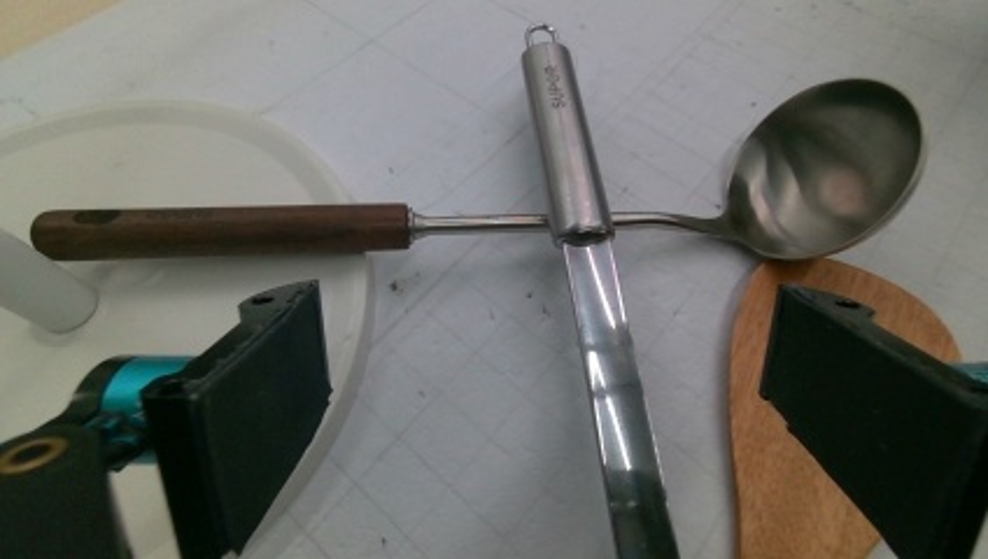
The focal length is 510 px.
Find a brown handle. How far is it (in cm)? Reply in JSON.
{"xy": [273, 229], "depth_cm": 17.5}
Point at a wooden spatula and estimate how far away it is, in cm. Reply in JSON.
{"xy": [800, 520], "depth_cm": 15.4}
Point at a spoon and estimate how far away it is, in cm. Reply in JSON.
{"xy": [828, 166], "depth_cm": 18.4}
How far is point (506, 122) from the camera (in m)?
0.24
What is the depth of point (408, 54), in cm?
26.1
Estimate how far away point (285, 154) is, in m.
0.21
